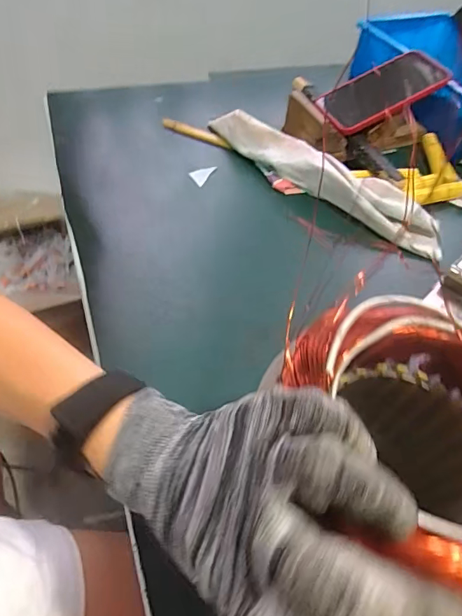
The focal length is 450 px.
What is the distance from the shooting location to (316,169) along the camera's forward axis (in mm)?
538

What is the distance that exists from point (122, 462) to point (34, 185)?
1052mm

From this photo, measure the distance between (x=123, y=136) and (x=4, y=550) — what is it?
0.506 meters

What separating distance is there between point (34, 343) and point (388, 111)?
20.50 inches

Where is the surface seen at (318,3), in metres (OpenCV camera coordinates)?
(0.259, -0.901, 1.342)

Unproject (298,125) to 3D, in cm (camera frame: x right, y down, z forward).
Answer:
(8.6, -23.2, 57.8)

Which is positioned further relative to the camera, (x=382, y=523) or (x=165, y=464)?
(x=165, y=464)

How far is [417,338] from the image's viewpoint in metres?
0.231

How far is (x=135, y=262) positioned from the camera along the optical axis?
0.471 meters

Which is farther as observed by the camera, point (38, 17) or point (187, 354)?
point (38, 17)

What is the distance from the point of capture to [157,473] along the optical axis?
0.213 m

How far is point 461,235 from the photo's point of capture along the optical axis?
542 mm

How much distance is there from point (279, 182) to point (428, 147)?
9.64 inches

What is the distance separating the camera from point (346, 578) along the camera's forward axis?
12.7cm

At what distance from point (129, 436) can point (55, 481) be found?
93.4 cm

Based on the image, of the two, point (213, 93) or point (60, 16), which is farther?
point (60, 16)

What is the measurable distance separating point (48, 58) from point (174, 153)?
3.770ft

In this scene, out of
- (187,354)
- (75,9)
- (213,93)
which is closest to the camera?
(187,354)

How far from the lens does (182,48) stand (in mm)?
1466

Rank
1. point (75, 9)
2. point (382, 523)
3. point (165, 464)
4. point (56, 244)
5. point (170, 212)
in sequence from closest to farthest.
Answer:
point (382, 523)
point (165, 464)
point (170, 212)
point (56, 244)
point (75, 9)

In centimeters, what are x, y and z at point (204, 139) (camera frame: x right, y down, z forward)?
(-3.5, -22.6, 60.8)

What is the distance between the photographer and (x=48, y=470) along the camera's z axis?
3.401 feet

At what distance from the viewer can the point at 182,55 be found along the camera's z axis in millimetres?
1501
